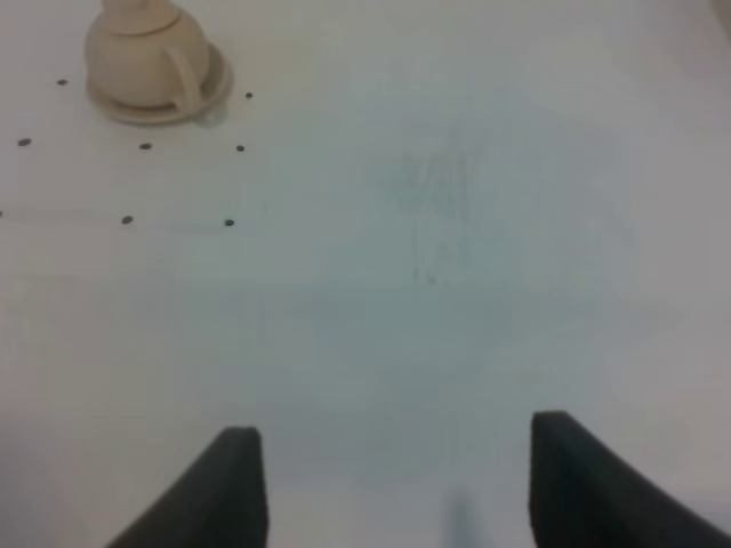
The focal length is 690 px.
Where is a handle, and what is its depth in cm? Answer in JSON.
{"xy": [189, 102], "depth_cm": 52.1}
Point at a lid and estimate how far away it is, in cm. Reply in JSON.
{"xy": [128, 17], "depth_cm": 48.1}
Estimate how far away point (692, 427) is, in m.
0.392
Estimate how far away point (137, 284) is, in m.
0.441
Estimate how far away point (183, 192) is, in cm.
48.9
